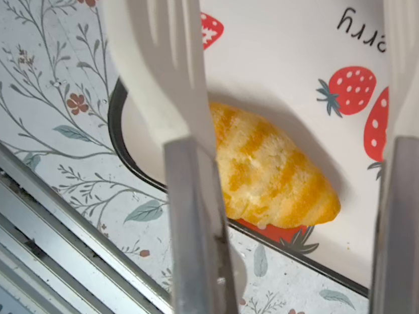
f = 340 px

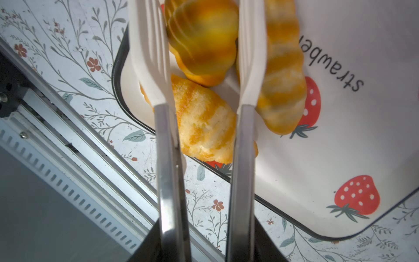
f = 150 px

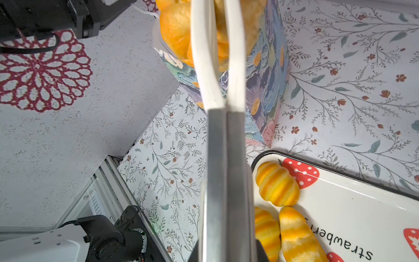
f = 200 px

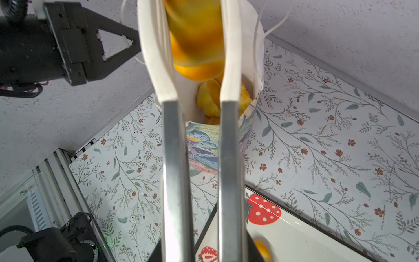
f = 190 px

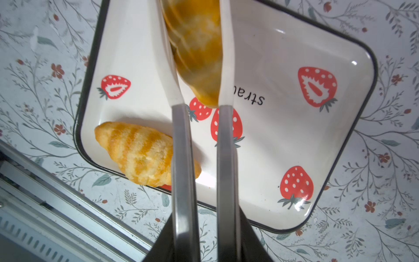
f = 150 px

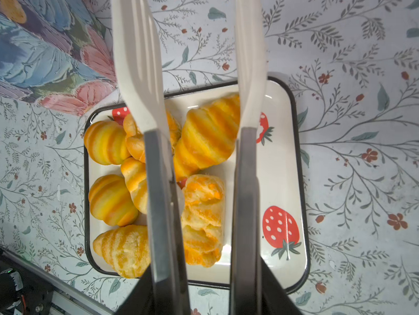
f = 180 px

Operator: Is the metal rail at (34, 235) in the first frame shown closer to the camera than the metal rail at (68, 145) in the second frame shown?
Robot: Nope.
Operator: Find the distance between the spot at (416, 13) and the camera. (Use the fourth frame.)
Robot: 37cm.
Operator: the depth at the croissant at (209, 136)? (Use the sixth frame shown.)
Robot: 22cm.
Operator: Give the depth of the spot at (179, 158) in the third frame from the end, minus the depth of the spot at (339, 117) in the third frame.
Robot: -31cm.
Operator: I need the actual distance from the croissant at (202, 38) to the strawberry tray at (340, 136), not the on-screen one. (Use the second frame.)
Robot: 18cm.
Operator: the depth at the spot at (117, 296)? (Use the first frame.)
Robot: 31cm.
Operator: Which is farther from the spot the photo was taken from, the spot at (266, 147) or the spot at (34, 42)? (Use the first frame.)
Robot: The spot at (34, 42).
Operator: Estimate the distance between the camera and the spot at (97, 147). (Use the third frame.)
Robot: 67cm.
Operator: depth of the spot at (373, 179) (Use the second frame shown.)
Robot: 18cm.
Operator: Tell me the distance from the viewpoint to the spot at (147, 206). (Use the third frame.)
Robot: 53cm.
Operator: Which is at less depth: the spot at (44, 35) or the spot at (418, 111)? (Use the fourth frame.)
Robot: The spot at (44, 35).
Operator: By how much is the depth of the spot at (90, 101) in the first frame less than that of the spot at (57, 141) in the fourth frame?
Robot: 26cm.
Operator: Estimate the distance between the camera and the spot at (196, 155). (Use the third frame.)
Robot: 52cm.
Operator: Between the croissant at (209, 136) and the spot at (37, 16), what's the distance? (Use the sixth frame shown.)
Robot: 24cm.
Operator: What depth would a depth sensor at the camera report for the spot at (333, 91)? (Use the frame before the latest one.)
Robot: 20cm.
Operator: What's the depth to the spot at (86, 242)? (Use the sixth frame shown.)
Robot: 31cm.
